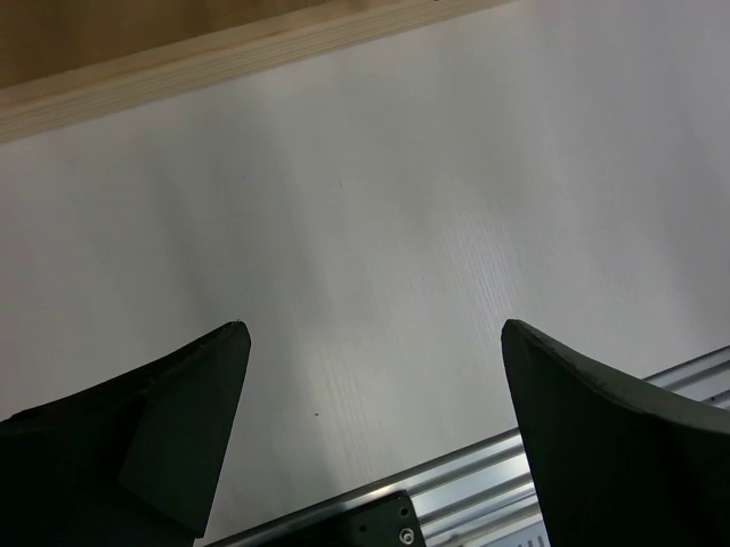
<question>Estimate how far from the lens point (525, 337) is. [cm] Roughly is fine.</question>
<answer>13 cm.</answer>
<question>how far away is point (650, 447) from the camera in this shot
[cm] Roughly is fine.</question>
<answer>Maybe 7 cm.</answer>
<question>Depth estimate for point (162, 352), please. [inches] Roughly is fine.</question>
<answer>Point (162, 352) sits about 15 in away.</answer>
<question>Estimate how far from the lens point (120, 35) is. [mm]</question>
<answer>About 379 mm from the camera.</answer>
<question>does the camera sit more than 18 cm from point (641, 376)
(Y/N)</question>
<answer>Y.</answer>
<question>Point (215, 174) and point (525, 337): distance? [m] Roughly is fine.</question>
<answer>Roughly 0.34 m in a straight line.</answer>
